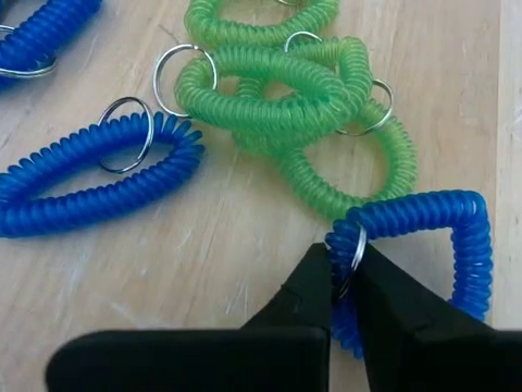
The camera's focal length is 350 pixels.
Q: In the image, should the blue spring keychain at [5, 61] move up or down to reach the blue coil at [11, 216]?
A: down
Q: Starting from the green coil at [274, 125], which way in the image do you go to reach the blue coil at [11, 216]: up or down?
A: down
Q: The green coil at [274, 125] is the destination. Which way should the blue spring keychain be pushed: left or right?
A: right
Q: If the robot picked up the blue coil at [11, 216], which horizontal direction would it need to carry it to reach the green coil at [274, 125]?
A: right
